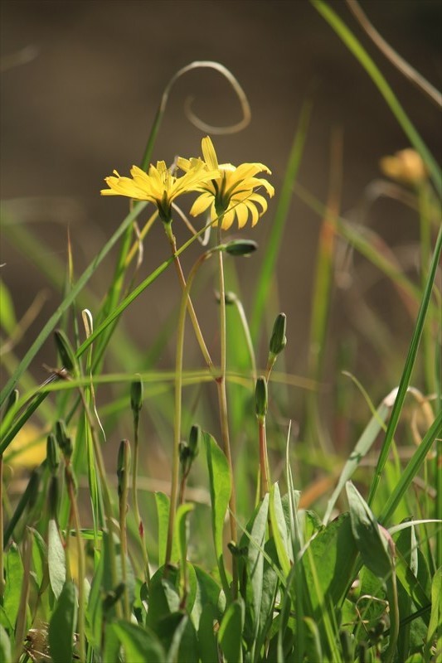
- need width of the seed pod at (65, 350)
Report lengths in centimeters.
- The seed pod at (65, 350) is roughly 0.3 cm across.
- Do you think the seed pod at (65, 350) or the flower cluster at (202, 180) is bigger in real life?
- Regardless of how they appear in the image, the bigger of the seed pod at (65, 350) and the flower cluster at (202, 180) is the flower cluster.
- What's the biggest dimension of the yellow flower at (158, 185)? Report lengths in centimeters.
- From one end to the other, the yellow flower at (158, 185) is roughly 2.7 cm.
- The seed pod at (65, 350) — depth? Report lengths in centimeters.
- From where the picture was taken, the seed pod at (65, 350) is about 28.2 cm away.
